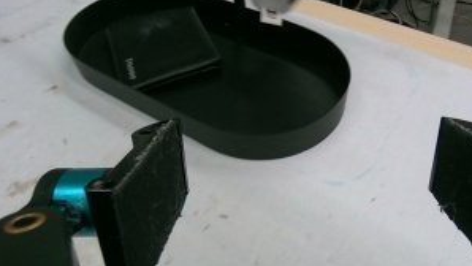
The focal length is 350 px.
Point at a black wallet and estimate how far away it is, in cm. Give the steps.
Location: (162, 46)
Edges: (113, 60), (206, 33)
Size in the image = sqrt((206 - 113)**2 + (60 - 33)**2) = 97 px
Real size ~ 9.4 cm
Depth = focal length * real size / size in the image = 350 * 9.4 / 97 = 33.9 cm
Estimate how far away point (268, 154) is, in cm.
26.6
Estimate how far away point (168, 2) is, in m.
0.402
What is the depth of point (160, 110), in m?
0.282
